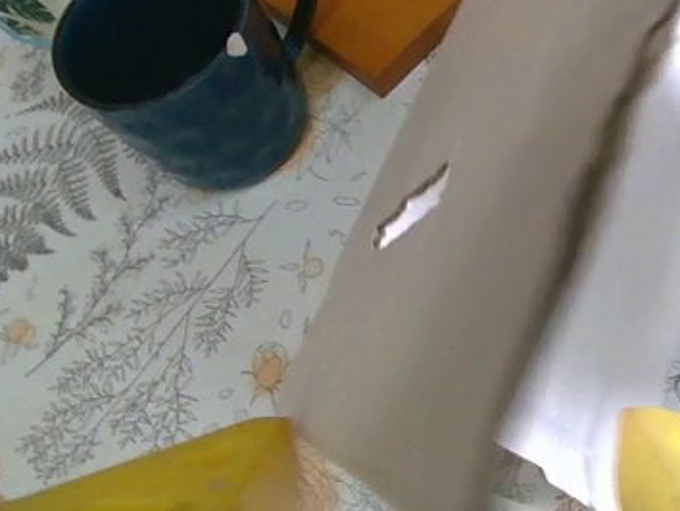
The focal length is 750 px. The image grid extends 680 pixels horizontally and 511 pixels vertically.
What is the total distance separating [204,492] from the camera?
77 millimetres

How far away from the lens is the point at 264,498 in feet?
0.26

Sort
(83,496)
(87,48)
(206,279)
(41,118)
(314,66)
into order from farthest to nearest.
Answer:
(41,118)
(314,66)
(206,279)
(87,48)
(83,496)

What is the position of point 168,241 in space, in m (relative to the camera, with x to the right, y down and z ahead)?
(-0.082, -0.008, 0.379)

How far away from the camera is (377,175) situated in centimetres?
35.3

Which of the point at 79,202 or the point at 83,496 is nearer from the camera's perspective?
the point at 83,496

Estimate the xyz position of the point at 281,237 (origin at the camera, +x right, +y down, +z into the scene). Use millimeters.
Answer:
(-27, -9, 359)

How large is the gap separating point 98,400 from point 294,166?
0.14m

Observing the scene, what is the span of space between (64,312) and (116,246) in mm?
38

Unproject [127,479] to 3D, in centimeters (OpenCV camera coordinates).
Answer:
(-2.1, 2.2, 8.1)

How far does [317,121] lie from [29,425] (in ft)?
0.62

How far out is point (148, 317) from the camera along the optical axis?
14.42 inches

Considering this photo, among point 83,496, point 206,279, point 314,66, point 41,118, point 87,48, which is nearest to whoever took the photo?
point 83,496

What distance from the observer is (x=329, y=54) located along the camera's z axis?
0.38m

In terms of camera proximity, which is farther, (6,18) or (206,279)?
(6,18)

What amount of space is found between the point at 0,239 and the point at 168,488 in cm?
37.1

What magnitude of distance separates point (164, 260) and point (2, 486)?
0.382 feet

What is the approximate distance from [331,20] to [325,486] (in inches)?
8.71

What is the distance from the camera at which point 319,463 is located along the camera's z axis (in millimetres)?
314

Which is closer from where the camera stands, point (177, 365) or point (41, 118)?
point (177, 365)

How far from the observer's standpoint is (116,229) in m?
0.39

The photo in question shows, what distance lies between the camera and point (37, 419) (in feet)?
1.20

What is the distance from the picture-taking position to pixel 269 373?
1.102ft
